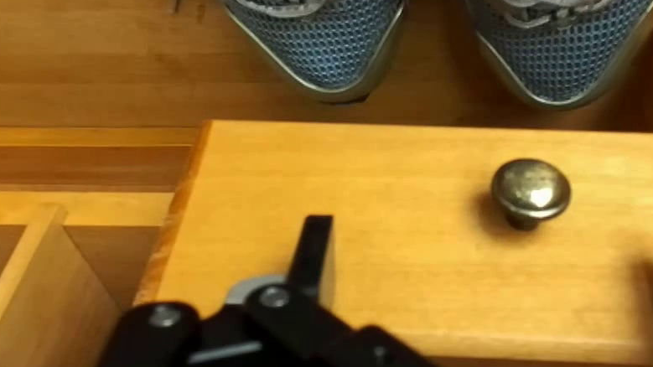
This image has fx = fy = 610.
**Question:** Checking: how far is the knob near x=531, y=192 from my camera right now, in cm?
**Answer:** 16.0 centimetres

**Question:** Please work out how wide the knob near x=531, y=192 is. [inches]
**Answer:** 0.7 inches

